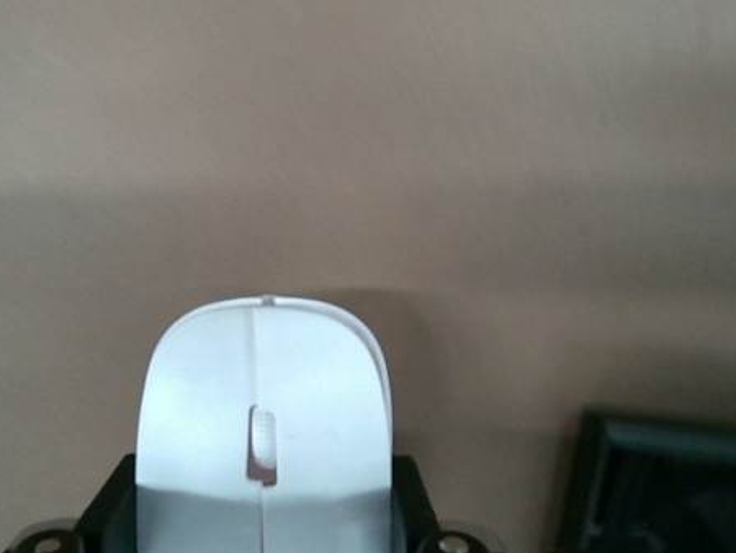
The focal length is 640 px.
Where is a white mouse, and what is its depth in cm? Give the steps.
Location: (267, 426)
Opposite edges: (136, 475), (390, 475)
Apparent span = 390 - 136 = 254 px
True span ≈ 5.3 cm
Depth = focal length · true span / apparent span = 640 · 5.3 / 254 = 13.4 cm
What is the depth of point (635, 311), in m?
0.166
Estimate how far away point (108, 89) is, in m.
0.167
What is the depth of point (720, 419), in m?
0.168
